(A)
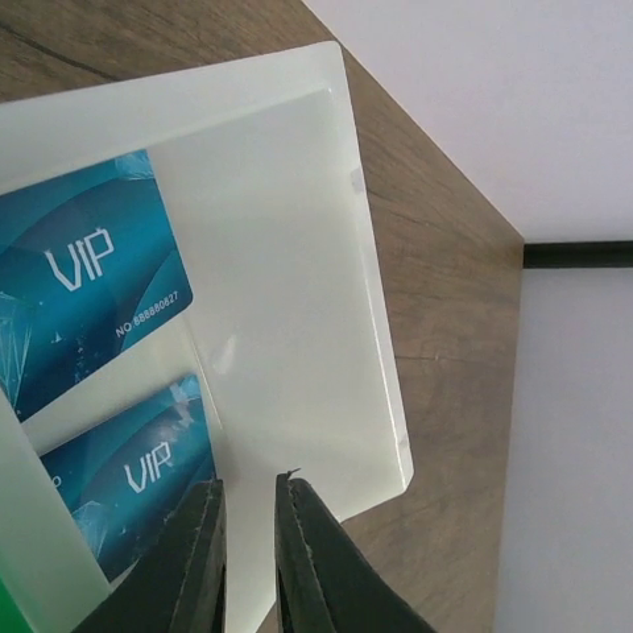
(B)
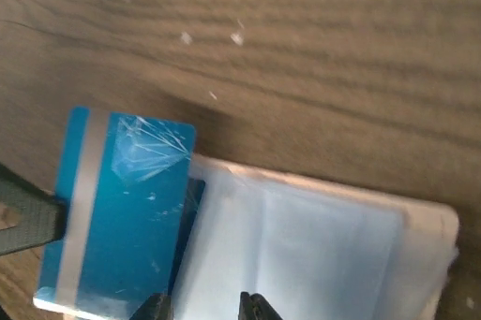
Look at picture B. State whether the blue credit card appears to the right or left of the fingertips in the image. Left.
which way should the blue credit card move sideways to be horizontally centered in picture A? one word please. Right.
